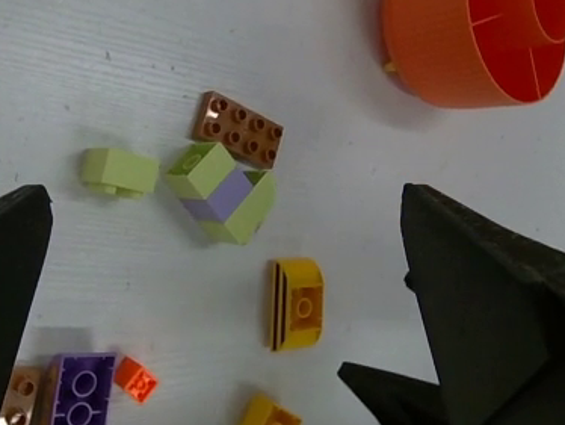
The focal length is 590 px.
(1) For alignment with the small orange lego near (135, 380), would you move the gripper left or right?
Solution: Left, no doubt.
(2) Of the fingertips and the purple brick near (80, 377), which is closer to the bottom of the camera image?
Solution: The purple brick near (80, 377) is nearer the bottom of the camera image than the fingertips.
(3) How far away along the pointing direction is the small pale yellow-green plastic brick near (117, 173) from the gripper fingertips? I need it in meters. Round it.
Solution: 0.10 m forward.
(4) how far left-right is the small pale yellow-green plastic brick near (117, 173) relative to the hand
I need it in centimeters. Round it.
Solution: Roughly 6 cm to the left for the small pale yellow-green plastic brick near (117, 173).
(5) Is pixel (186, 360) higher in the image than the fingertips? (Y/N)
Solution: N.
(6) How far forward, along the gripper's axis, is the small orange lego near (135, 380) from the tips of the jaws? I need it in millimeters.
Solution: Approximately 19 mm.
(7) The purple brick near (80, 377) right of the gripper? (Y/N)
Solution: N
